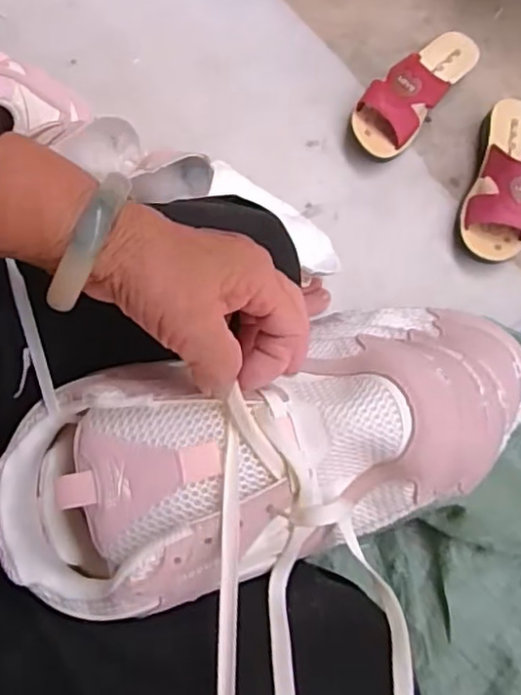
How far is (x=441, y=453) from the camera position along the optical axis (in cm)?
34.4

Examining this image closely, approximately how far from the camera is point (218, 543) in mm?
311

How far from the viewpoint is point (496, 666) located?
2.486ft

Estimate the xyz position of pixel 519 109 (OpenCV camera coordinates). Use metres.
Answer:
(0.328, -0.316, 0.858)

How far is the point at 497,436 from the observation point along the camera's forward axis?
377mm

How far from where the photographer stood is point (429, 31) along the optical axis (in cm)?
89.6

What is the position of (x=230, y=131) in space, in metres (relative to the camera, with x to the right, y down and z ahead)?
(-0.045, -0.295, 0.833)

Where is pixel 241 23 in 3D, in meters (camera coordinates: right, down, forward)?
(-0.029, -0.436, 0.812)

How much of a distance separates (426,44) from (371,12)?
0.317ft

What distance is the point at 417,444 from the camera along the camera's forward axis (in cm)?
33.6

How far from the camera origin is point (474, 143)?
873 mm

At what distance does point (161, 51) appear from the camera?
818 mm

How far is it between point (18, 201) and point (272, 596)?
234 millimetres

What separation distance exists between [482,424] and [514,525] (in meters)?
0.444

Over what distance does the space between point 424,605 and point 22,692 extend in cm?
53.4

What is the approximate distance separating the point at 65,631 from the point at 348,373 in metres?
0.197

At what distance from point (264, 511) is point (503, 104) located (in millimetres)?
747

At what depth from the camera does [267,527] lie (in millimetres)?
334
